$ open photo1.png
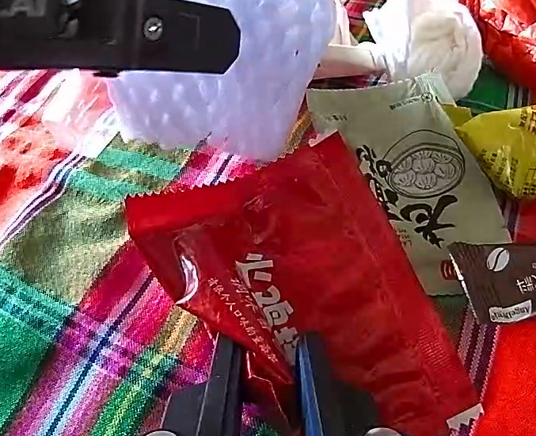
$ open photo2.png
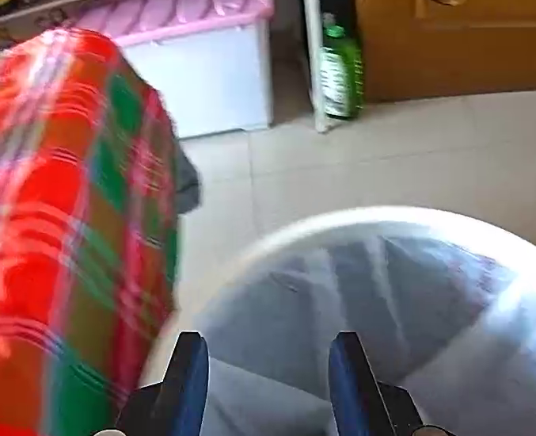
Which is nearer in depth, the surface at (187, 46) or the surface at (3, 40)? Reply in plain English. The surface at (187, 46), it seems.
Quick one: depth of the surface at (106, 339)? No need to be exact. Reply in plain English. Maybe 267 mm.
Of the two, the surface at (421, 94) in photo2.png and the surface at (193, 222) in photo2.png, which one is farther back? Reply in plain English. I'd go with the surface at (421, 94) in photo2.png.
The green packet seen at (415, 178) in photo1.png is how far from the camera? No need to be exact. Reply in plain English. Approximately 156 mm.
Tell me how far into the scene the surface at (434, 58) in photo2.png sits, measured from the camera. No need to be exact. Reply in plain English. The surface at (434, 58) in photo2.png sits about 1170 mm away.
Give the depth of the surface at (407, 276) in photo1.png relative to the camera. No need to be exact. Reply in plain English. 126 mm or so.
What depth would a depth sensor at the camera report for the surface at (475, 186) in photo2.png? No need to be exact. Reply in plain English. About 998 mm from the camera.
